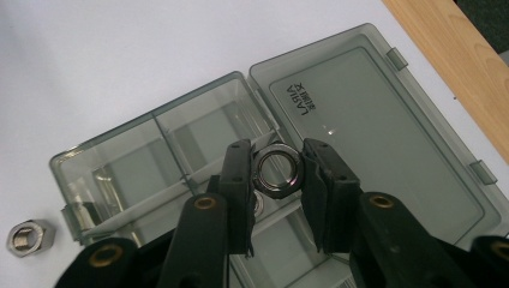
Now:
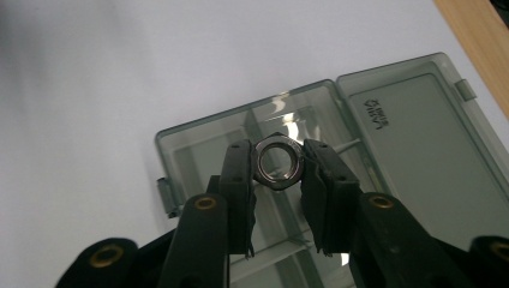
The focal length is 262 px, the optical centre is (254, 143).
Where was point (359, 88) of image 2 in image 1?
[280, 74]
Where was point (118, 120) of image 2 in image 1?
[28, 148]
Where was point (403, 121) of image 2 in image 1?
[333, 102]
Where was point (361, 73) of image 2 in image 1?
[280, 58]
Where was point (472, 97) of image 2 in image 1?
[404, 65]
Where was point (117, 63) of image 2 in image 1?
[20, 86]
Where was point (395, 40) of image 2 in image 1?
[322, 16]
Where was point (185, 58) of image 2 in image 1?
[96, 70]
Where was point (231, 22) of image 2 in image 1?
[142, 24]
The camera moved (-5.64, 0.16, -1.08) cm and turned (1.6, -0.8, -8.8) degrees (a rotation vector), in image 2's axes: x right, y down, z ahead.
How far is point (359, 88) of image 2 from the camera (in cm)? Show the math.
In image 1: (280, 74)
Lens distortion: small
Corrected for the turn = (280, 74) rotated by (-1.6, 0.8, 8.8) degrees = (293, 87)
Shift in x = 293 - 359 = -66 px
Pixels from centre = 293 - 254 = 39 px
Depth = (focal length × move right - pixels from centre × move ahead) / shift = (262 × (-5.64) - 39 × (-1.08)) / (-66) = (-1477.68 - (-42.12)) / (-66) = -1435.56 / (-66) = 21.8 cm
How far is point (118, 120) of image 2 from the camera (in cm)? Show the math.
In image 1: (28, 148)
Lens distortion: small
Corrected for the turn = (28, 148) rotated by (-1.6, 0.8, 8.8) degrees = (36, 121)
Shift in x = 36 - 118 = -82 px
Pixels from centre = 36 - 254 = -218 px
Depth = (focal length × move right - pixels from centre × move ahead) / shift = (262 × (-5.64) - (-218) × (-1.08)) / (-82) = (-1477.68 - 235.44) / (-82) = -1713.12 / (-82) = 20.9 cm
